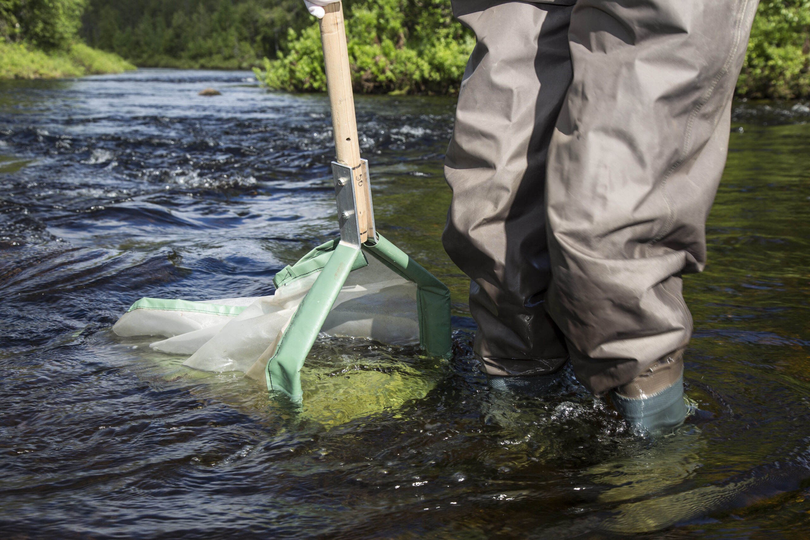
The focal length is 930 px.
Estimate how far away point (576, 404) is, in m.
1.445
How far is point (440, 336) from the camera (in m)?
1.626
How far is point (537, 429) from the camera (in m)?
1.376
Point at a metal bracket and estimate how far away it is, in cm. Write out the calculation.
Location: (350, 201)
Edge pixels: (346, 165), (357, 245)
Apparent size = √((357 − 346)² + (245 − 165)²) = 81 px
Real size ≈ 12.5 cm
Distance from the camera = focal length × real size / apparent size = 930 × 12.5 / 81 = 143.5 cm
